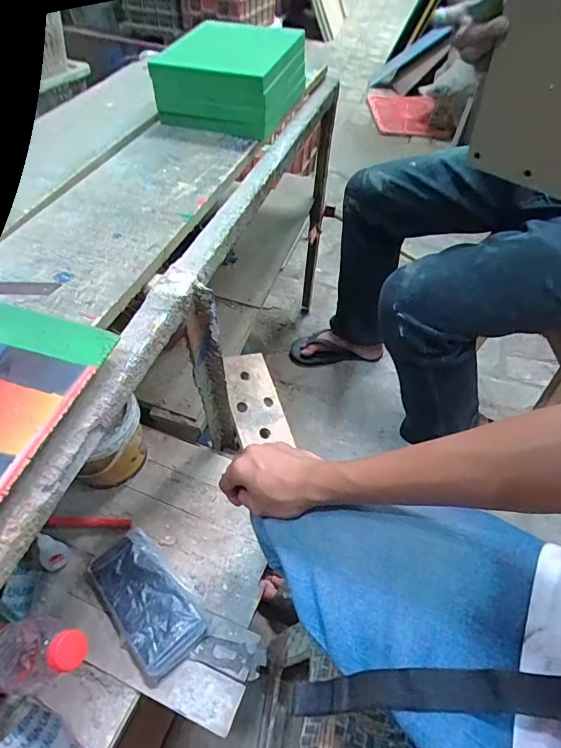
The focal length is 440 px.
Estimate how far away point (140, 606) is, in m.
0.54
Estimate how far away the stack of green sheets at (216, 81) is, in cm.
69.4
